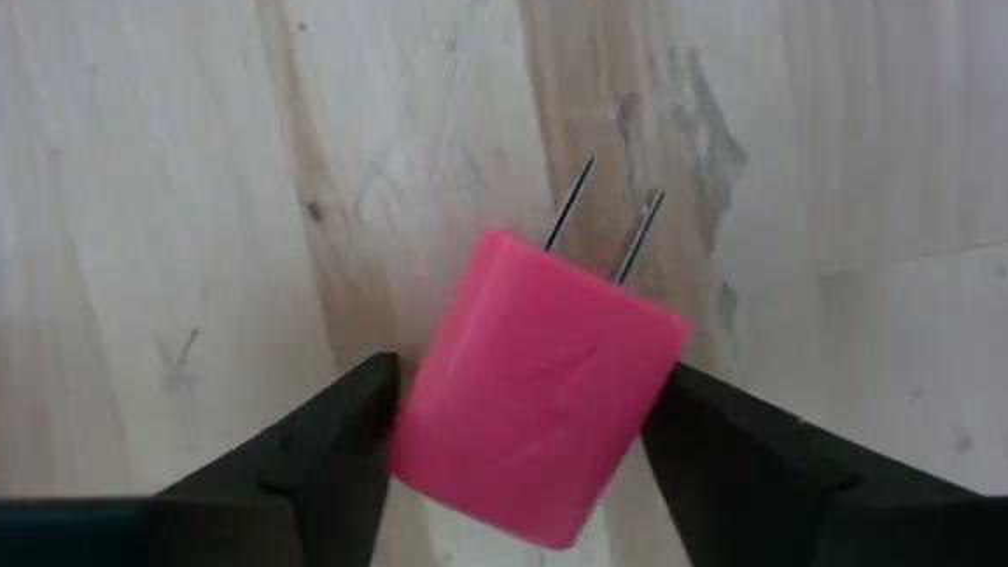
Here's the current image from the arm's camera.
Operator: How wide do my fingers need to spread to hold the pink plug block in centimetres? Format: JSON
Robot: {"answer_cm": 3.4}
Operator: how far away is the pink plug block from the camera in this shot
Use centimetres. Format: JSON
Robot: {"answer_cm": 8.5}
